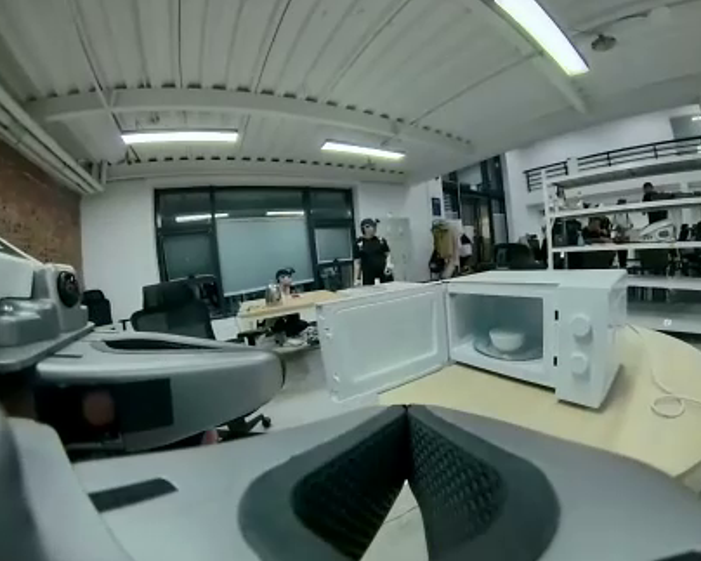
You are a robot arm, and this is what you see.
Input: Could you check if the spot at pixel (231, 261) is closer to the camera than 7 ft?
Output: no
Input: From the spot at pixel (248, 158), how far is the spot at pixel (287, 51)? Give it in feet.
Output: 8.1
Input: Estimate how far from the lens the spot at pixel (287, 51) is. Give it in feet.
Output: 6.0
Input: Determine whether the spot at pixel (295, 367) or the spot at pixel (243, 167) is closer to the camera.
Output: spot at pixel (295, 367)
